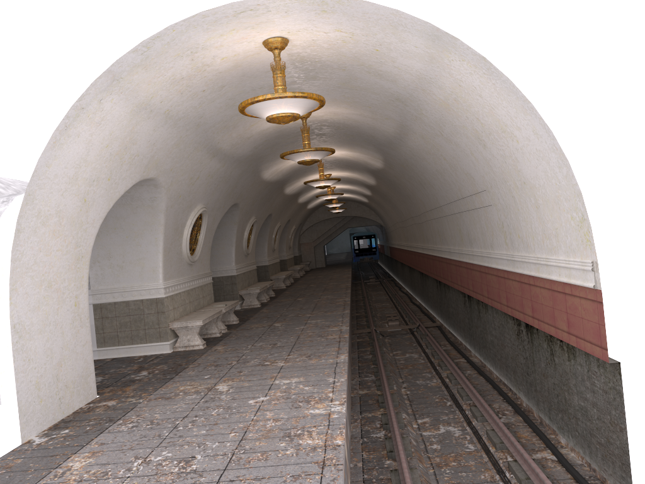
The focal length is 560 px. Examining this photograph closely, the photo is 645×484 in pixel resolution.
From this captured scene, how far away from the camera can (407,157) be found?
11.8 m

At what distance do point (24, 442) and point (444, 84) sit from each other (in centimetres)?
583

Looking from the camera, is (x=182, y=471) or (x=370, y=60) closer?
(x=182, y=471)

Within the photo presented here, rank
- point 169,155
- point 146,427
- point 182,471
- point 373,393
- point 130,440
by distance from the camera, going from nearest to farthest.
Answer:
point 182,471, point 130,440, point 146,427, point 169,155, point 373,393

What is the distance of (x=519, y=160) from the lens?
20.7 ft

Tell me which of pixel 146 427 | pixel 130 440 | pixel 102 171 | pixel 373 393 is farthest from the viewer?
pixel 373 393

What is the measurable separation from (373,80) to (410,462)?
16.2 ft

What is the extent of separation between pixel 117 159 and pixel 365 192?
18.6 metres

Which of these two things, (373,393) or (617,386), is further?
(373,393)

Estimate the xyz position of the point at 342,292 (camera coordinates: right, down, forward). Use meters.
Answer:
(0.64, 1.60, 17.57)

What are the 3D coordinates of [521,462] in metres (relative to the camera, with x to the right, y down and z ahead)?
(2.14, 2.37, 6.02)

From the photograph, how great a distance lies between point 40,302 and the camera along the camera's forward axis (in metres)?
5.95

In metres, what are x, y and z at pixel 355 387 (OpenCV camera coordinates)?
(0.60, 2.63, 10.12)

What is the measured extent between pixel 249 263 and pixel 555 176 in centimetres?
1325

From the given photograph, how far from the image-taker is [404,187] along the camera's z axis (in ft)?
52.1

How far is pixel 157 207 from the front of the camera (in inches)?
365

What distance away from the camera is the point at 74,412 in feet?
21.0

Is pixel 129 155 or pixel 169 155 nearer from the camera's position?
pixel 129 155

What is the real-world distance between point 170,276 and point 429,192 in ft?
20.3

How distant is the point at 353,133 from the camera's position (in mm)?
11941

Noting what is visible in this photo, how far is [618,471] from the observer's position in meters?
5.38

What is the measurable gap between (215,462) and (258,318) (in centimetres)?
883

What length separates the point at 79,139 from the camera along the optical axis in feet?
19.3
